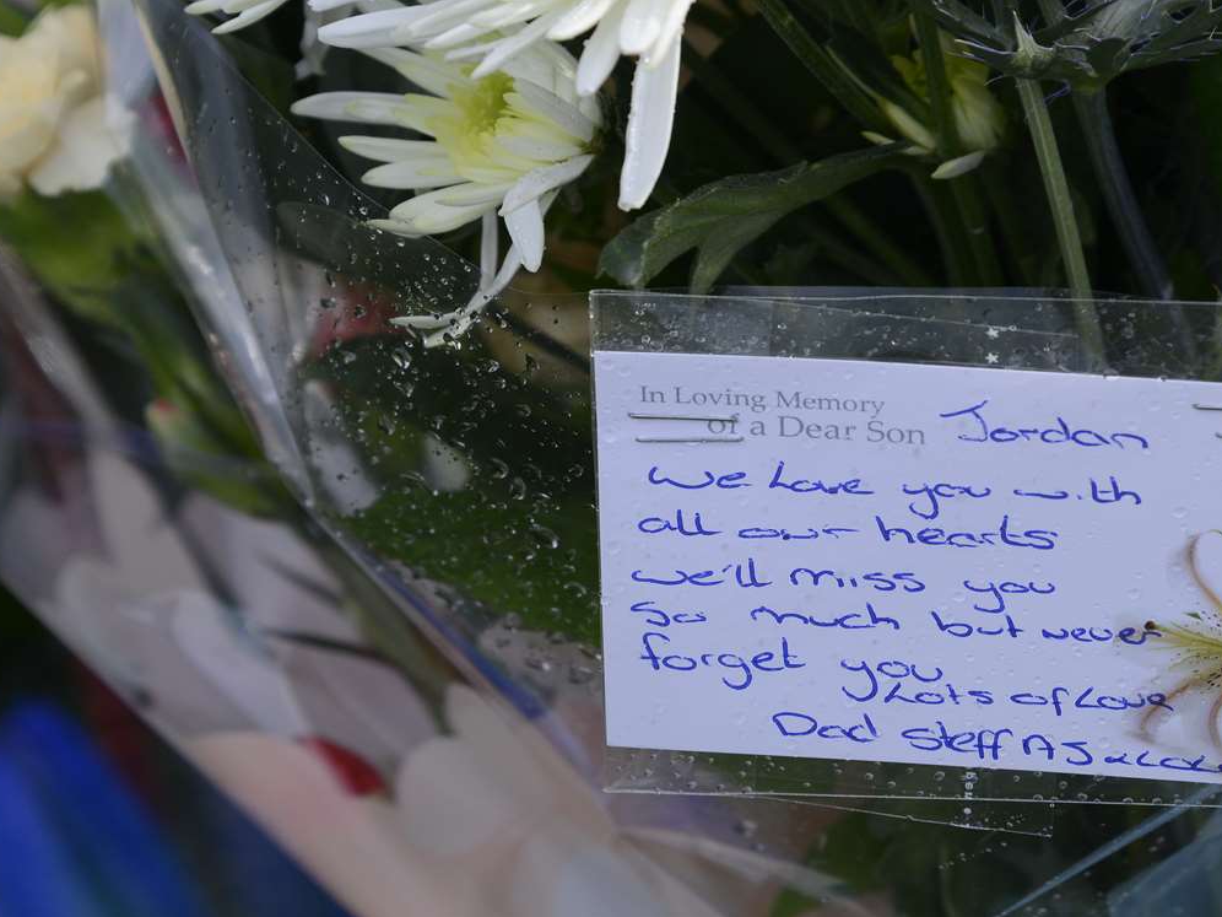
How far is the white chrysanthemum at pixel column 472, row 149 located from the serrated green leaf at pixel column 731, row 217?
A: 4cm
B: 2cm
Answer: A: 4cm
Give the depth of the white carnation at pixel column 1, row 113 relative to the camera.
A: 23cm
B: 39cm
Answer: B: 39cm
